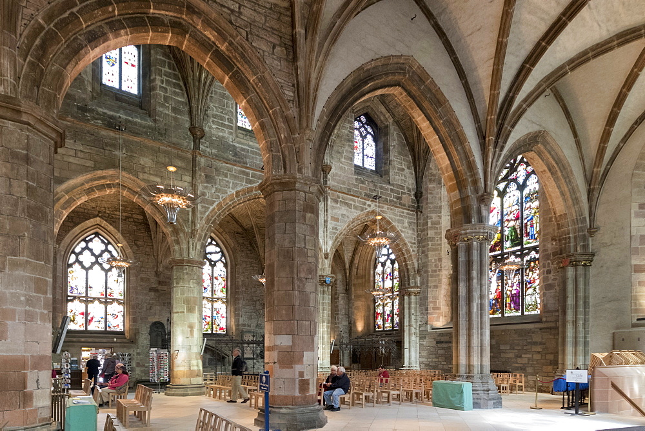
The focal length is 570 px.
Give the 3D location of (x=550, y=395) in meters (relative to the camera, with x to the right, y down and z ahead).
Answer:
(6.73, 5.31, 16.89)

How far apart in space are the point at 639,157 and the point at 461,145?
20.7 ft

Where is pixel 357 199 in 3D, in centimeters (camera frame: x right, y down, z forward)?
(131, -62, 2166)

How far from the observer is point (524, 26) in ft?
42.6

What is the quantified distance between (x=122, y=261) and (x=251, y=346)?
9.38 meters

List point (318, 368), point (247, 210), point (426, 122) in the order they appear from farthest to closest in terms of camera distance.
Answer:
point (247, 210)
point (318, 368)
point (426, 122)

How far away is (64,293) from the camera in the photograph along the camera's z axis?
65.6ft

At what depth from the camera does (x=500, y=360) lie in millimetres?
19500

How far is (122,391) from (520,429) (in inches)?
334

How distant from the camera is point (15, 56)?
23.7 ft

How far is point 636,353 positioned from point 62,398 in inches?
513

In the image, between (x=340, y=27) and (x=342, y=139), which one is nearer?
(x=340, y=27)

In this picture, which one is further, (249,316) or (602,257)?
(249,316)

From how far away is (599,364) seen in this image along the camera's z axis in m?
12.8

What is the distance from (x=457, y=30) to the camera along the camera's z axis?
13.3m

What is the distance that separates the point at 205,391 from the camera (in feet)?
54.2

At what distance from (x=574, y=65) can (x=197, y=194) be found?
10.7m

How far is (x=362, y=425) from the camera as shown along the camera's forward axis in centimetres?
961

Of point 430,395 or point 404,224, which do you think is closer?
point 430,395

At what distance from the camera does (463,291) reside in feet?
44.2

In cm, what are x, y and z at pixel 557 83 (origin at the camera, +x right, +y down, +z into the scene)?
(654, -367, 1591)

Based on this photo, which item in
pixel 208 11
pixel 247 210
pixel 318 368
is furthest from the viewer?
pixel 247 210

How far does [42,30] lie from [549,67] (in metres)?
11.4
